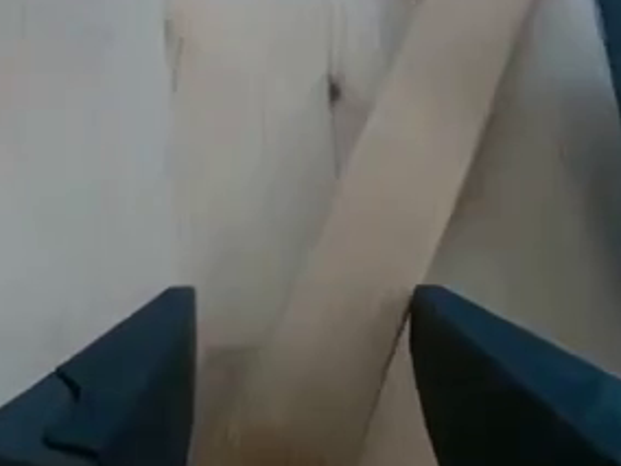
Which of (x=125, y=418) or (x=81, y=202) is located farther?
(x=81, y=202)

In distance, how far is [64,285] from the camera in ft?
0.403

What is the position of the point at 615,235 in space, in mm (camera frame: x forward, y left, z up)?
(148, -61, 0)

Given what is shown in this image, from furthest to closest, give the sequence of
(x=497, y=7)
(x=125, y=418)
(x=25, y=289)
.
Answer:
(x=497, y=7)
(x=25, y=289)
(x=125, y=418)

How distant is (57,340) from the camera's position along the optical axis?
120mm

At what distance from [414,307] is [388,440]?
31 mm

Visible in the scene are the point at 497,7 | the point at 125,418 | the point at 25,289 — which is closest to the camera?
the point at 125,418

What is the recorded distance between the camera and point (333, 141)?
0.467 ft

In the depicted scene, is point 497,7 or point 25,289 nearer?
point 25,289

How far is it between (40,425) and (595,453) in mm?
49

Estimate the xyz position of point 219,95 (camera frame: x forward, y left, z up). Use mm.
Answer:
(141, 19, 28)

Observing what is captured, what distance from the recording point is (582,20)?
0.165 metres

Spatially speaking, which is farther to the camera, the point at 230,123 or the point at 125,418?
the point at 230,123

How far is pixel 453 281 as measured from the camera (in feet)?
0.451

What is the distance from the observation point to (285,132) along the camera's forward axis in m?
0.141

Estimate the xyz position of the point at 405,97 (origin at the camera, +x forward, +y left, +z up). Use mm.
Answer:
(140, -18, 27)

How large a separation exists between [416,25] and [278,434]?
8.5 centimetres

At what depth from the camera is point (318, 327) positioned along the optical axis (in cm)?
12.3

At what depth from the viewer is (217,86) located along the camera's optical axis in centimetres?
14.2

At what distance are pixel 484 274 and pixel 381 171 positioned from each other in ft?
0.092

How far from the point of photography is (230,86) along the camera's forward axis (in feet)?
0.466

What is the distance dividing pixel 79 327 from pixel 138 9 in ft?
0.221
